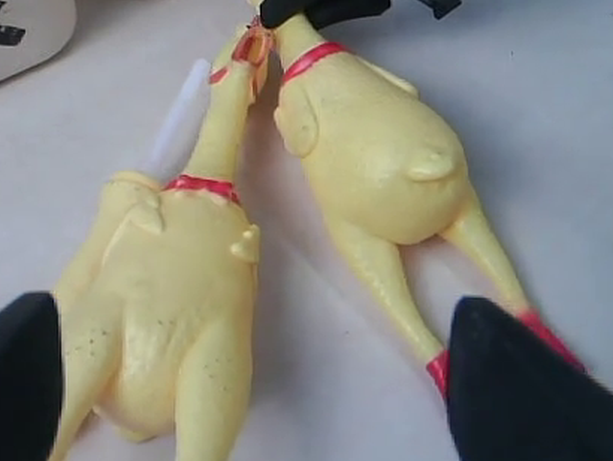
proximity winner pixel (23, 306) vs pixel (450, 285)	Pixel (23, 306)
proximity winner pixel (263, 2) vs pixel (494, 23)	Pixel (263, 2)
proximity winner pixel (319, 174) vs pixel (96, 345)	Pixel (96, 345)
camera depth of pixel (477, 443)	11.2 cm
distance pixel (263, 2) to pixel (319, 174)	13.6 cm
